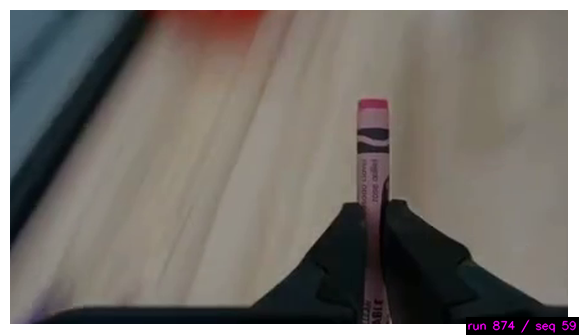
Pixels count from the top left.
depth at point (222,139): 32.3 cm
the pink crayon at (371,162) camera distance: 10.3 cm
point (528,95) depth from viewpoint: 31.0 cm
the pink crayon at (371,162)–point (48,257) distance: 26.8 cm
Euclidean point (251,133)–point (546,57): 25.6 cm
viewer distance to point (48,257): 29.5 cm
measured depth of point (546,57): 32.5 cm
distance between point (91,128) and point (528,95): 34.5 cm
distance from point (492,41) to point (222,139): 24.3 cm
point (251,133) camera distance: 32.2 cm
